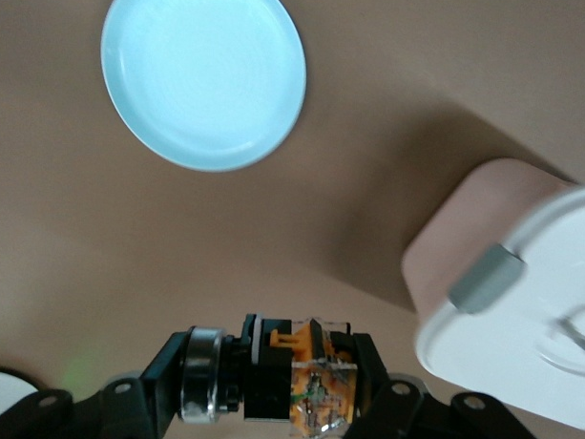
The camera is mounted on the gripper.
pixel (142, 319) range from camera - 20 inches
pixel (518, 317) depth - 13 inches
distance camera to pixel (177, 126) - 15 inches
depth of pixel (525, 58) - 15 inches
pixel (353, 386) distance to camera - 5 inches
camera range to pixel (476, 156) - 17 inches
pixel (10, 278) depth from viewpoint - 18 inches
